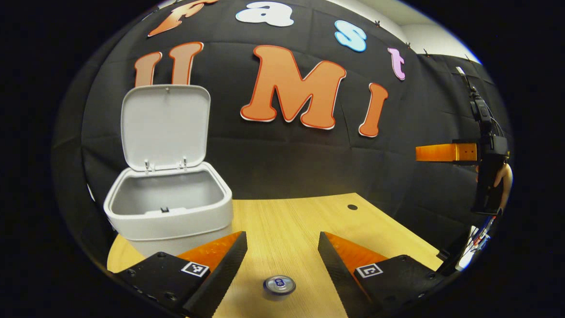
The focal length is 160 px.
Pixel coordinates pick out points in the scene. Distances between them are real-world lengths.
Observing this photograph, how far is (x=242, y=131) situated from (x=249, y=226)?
392 mm

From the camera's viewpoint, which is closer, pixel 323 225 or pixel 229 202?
pixel 229 202

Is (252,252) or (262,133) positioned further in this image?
(262,133)

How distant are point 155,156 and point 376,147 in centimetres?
93.1

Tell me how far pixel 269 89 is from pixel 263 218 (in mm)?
544

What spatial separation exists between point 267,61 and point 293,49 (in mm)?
119

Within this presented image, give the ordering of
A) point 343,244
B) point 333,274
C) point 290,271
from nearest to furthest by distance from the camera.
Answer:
point 333,274
point 343,244
point 290,271

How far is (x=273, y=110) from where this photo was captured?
505mm

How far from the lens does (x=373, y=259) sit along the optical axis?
72 millimetres

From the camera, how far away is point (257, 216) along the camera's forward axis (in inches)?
22.88

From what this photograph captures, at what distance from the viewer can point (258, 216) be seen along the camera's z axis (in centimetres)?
57.9

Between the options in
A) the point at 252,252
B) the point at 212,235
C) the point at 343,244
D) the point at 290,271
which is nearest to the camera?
the point at 343,244

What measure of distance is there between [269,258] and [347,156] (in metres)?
0.595

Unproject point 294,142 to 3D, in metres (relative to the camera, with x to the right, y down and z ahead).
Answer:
(0.046, -0.074, 0.588)

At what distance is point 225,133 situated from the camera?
0.496 meters

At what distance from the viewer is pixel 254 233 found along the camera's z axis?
481 millimetres

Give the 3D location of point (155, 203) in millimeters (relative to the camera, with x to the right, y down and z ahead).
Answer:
(-337, 130, 289)

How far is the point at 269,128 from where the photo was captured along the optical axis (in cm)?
53.4

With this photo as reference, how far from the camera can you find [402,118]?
27.80 inches

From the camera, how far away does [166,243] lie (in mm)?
145

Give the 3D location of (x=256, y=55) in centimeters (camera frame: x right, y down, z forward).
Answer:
(-8.6, -39.0, 39.8)

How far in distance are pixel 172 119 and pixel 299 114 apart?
1.358 ft

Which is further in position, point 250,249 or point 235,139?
point 235,139
